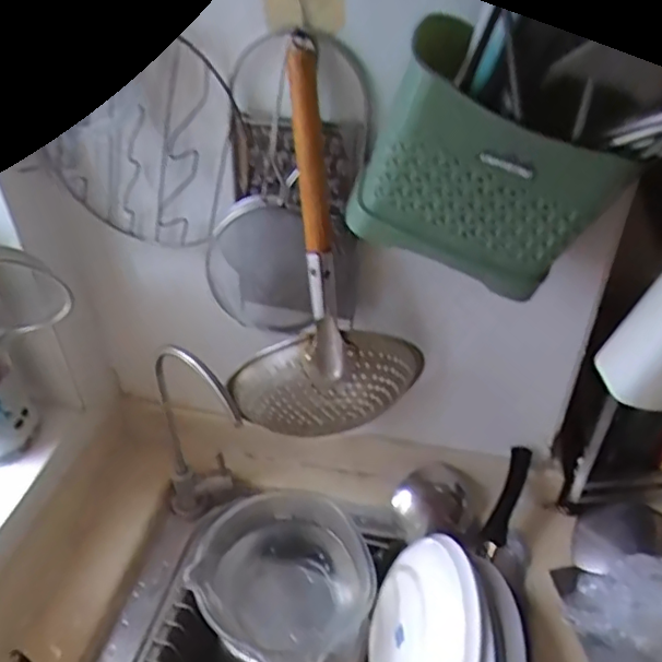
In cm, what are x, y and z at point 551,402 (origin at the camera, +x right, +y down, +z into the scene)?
(21.0, 6.8, 60.8)

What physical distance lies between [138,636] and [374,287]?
1.306 ft

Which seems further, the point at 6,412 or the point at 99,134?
the point at 6,412

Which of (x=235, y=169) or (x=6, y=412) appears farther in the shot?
(x=6, y=412)

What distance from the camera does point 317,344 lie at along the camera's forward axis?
510mm

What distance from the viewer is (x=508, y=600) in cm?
54.0

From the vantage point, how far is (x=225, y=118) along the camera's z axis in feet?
1.581

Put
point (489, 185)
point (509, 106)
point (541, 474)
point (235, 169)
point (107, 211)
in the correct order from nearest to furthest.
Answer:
1. point (509, 106)
2. point (489, 185)
3. point (235, 169)
4. point (107, 211)
5. point (541, 474)

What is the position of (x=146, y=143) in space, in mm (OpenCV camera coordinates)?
(-150, -153, 517)

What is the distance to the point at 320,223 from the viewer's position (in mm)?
466

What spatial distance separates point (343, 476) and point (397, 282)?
0.809 feet

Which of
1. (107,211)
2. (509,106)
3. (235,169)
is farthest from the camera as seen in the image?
(107,211)

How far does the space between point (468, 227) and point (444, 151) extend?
0.061m

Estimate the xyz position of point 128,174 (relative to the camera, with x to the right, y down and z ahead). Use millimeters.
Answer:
(-172, -133, 538)

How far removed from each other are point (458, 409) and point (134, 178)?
37.8 centimetres

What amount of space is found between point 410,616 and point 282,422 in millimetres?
203

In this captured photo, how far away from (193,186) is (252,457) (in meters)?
0.331

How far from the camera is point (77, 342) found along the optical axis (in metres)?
0.636

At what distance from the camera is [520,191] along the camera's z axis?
0.388 meters

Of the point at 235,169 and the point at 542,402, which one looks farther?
the point at 542,402

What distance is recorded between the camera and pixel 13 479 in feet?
1.965

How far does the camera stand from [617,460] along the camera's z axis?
65.2 cm

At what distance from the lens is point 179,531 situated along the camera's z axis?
69.1 centimetres
